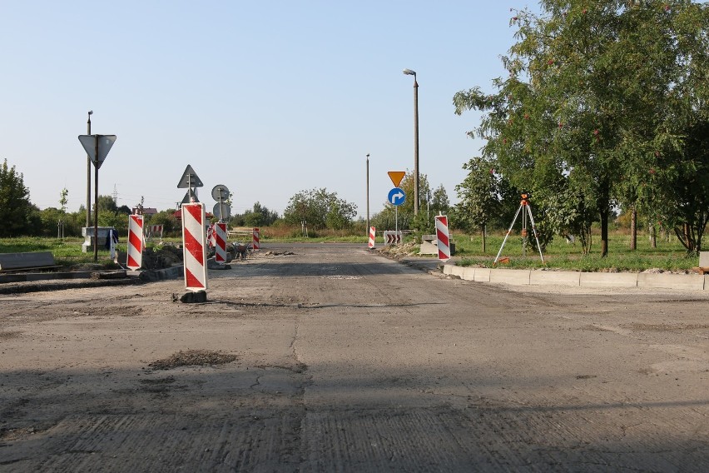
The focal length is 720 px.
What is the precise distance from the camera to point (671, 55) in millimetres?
20594

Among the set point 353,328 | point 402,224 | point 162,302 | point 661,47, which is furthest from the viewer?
point 402,224

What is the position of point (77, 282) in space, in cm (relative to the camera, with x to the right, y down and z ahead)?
(-623, 104, 1623)

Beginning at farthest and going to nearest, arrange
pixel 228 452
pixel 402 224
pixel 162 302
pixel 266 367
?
pixel 402 224 → pixel 162 302 → pixel 266 367 → pixel 228 452

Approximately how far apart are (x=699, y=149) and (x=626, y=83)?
3.30m

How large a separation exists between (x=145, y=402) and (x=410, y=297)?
8.46 meters

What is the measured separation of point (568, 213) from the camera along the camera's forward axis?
85.0ft

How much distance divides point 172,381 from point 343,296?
25.0ft

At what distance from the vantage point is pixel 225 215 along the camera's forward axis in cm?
2916

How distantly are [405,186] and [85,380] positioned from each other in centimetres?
7240

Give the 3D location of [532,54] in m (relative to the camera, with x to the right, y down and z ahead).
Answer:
(5.64, -5.74, 22.78)

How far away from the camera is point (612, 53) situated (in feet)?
66.0

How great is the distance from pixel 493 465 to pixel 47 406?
10.8ft

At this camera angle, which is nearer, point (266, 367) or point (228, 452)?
point (228, 452)

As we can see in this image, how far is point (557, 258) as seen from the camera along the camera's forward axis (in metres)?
22.4

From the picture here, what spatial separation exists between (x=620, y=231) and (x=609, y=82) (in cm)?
5266

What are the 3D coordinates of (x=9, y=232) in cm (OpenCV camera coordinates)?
(-2922, -32, 6112)

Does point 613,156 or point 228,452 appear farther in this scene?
point 613,156

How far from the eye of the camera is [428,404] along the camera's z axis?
545cm

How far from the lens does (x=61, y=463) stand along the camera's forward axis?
4.14 metres

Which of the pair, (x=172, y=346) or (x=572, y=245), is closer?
(x=172, y=346)

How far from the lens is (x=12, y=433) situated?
15.4ft

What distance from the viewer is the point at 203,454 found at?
14.0ft
